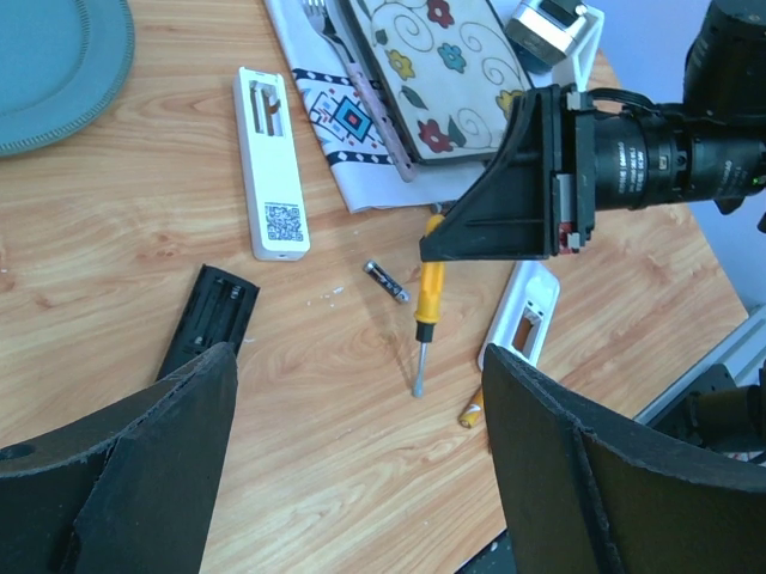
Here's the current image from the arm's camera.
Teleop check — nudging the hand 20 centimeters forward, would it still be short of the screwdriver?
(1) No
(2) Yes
1
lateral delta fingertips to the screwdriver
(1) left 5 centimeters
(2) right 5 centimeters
2
